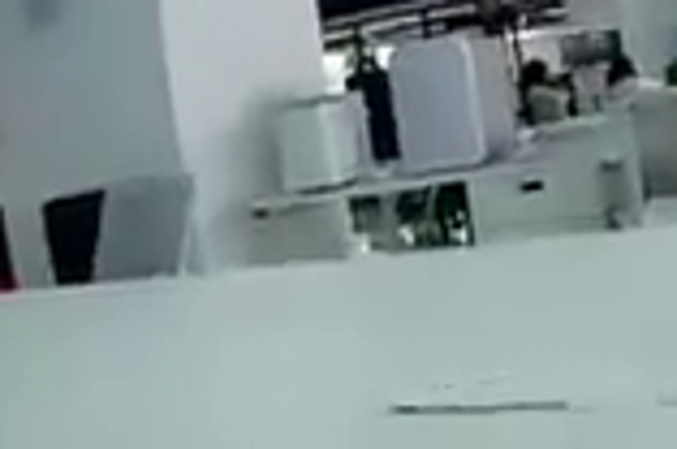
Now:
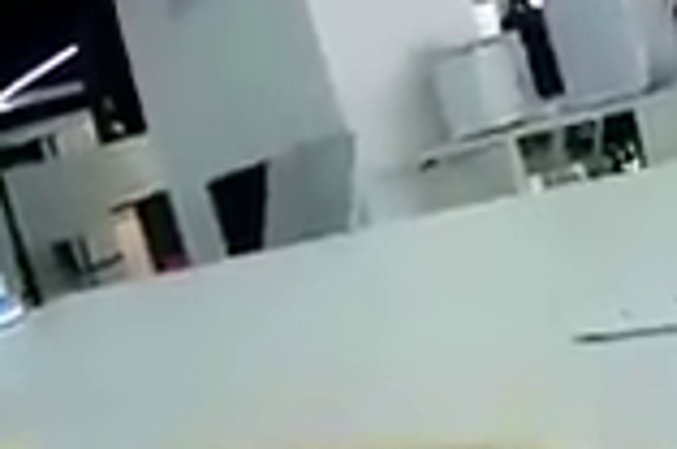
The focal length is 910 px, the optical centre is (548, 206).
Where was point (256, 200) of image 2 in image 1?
[89, 229]
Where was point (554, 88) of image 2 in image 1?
[390, 152]
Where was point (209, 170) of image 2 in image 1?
[46, 191]
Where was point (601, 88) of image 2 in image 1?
[436, 157]
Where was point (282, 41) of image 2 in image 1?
[132, 70]
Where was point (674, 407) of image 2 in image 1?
out of view
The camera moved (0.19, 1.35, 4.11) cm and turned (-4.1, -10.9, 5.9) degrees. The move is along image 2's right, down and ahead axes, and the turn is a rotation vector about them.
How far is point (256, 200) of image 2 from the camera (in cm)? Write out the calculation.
Match in image 1: (89, 229)
Lens distortion: too large to triangulate
Depth by eye ≈ 292.8 cm
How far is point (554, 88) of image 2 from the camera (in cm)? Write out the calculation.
Match in image 1: (390, 152)
Lens distortion: small
Without the rotation = (390, 152) rotated by (4.1, 10.9, -5.9) degrees = (556, 95)
Disparity in y = 95 - 88 = 7 px, too small to triangulate
Depth by eye ≈ 310.5 cm
